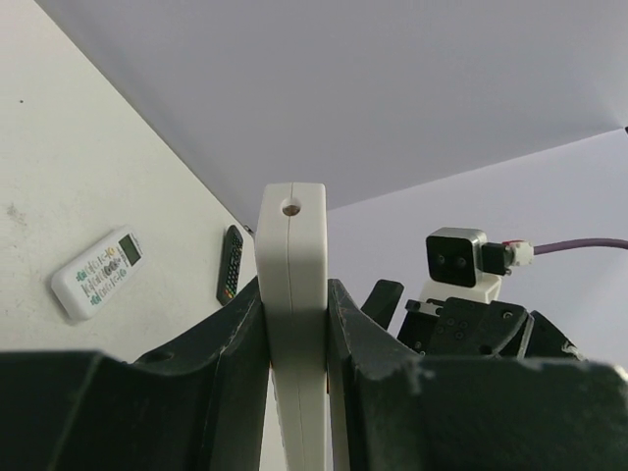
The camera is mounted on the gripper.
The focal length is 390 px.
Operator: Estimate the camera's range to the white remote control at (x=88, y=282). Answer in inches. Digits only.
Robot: 13.5
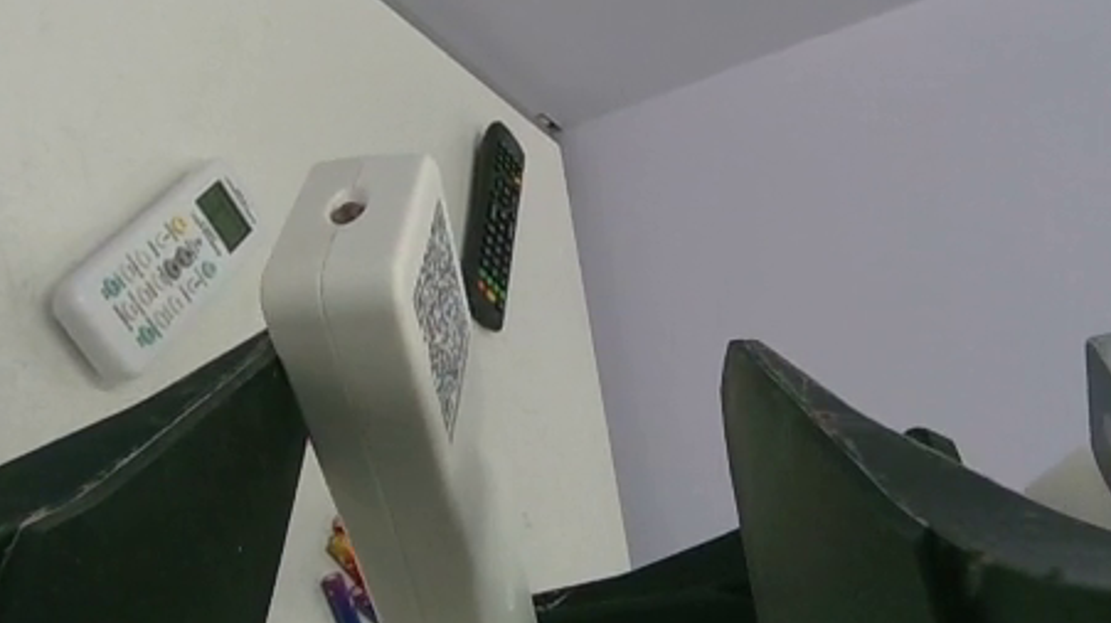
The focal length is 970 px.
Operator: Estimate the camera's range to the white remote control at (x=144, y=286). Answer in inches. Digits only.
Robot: 16.2
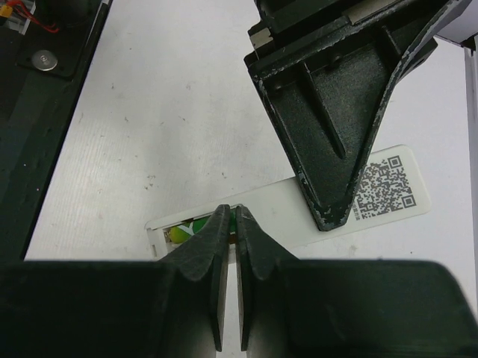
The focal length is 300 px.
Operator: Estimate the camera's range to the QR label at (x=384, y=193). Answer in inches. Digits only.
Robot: 5.5
